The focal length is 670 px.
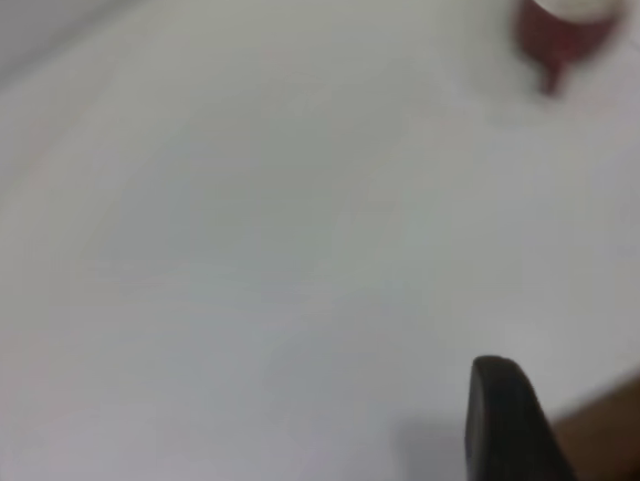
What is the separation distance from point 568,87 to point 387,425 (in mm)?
328

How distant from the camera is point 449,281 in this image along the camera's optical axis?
1.882 ft

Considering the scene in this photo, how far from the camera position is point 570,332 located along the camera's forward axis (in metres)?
0.545

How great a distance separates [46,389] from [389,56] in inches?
17.29

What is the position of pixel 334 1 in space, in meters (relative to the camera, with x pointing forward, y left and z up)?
(0.652, -0.014, 0.228)

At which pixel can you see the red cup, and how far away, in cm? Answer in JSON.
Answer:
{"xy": [564, 21], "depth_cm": 53.6}

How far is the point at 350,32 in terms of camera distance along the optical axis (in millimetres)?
642

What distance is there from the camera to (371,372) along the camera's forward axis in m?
0.572

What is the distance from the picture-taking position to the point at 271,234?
24.30 inches

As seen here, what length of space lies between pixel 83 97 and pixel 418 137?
1.112 ft

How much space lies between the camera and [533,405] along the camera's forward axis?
0.106 metres

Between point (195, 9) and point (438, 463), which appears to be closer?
point (438, 463)

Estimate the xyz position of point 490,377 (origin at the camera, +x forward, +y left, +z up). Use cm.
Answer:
(11.5, -2.9, -2.3)

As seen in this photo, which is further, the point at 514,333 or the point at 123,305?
the point at 123,305

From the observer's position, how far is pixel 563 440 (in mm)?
530

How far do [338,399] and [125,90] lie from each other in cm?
36.9

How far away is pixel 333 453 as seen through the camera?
0.565m

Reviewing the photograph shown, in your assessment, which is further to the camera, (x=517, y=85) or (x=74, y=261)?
(x=74, y=261)
